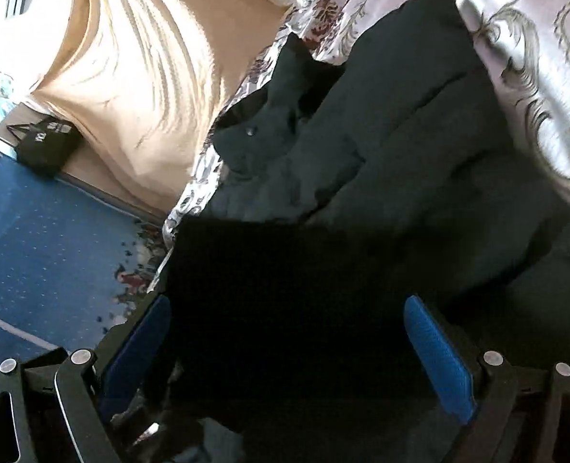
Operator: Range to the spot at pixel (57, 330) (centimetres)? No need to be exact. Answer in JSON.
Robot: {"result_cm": 83}
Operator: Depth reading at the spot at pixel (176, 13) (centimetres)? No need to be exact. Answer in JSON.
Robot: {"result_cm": 95}
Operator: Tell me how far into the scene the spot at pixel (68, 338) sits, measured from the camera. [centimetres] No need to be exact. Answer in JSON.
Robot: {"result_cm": 85}
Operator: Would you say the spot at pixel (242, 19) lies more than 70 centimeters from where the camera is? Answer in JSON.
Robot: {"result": true}
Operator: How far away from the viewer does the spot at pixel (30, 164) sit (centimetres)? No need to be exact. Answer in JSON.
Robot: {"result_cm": 107}
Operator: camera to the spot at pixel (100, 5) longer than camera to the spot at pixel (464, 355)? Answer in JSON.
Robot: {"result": true}
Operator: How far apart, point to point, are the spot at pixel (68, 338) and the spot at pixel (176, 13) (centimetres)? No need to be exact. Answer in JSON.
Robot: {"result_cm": 139}
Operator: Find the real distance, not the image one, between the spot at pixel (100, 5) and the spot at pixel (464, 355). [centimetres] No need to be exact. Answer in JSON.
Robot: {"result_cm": 188}
